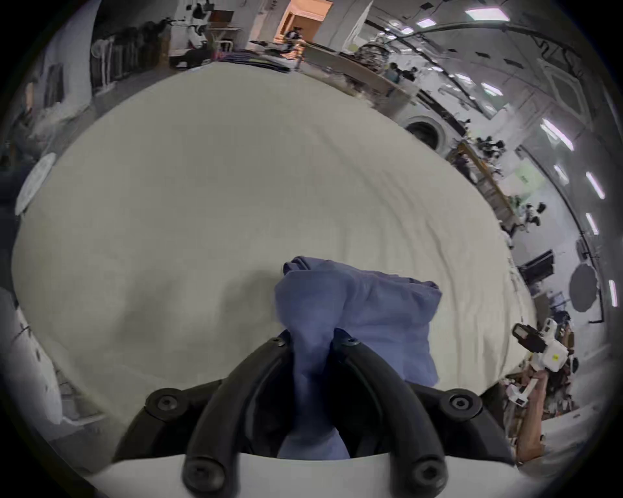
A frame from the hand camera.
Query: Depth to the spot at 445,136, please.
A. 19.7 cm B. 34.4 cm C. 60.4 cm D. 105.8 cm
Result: D. 105.8 cm
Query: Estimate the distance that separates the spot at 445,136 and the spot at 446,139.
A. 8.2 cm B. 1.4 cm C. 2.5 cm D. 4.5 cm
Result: C. 2.5 cm
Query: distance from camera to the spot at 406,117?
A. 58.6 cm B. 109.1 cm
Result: B. 109.1 cm
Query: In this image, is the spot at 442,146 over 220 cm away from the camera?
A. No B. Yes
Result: A. No
